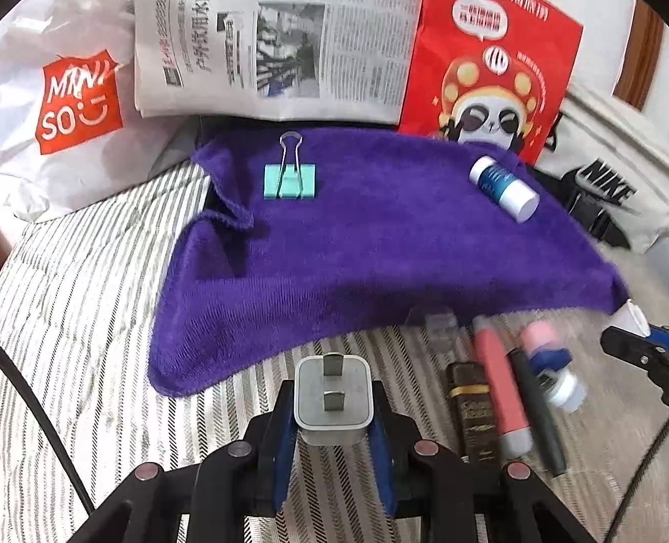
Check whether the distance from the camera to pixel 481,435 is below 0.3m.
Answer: yes
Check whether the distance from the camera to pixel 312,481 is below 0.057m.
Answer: no
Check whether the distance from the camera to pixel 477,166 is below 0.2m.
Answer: no
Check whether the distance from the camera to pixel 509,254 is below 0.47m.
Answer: yes
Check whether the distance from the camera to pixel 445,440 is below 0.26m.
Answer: yes
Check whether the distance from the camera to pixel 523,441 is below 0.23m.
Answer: yes
